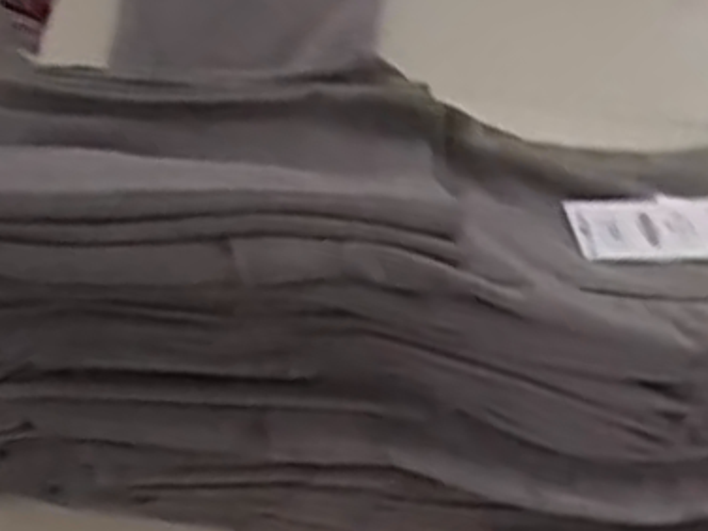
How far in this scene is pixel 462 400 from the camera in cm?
76.5

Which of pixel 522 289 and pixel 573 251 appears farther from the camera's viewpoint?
pixel 573 251

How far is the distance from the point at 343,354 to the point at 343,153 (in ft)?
0.604

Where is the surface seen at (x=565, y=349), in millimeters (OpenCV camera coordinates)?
(129, 52, 710)

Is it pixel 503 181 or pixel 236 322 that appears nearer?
pixel 236 322

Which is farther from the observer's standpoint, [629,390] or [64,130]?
[64,130]

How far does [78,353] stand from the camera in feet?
2.338

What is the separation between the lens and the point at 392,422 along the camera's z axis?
2.396ft

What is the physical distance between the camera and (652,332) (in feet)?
2.296

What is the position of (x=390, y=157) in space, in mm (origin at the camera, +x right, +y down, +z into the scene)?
(26, -79, 848)

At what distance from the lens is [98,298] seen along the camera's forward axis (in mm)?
696

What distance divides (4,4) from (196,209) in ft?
3.849

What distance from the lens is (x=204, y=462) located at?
29.48 inches

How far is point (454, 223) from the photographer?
0.670 meters

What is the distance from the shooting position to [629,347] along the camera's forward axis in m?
0.703

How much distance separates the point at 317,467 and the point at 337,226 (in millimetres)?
187

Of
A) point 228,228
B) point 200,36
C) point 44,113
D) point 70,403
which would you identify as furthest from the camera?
point 200,36

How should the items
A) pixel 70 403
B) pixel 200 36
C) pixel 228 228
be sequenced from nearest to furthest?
pixel 228 228, pixel 70 403, pixel 200 36

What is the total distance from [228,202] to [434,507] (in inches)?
10.62

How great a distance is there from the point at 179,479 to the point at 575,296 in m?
0.287

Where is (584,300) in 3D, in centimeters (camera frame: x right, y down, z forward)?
(13.7, 2.2, 69.4)

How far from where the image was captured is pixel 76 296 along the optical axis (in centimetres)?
68.7

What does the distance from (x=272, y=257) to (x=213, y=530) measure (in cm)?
24.5
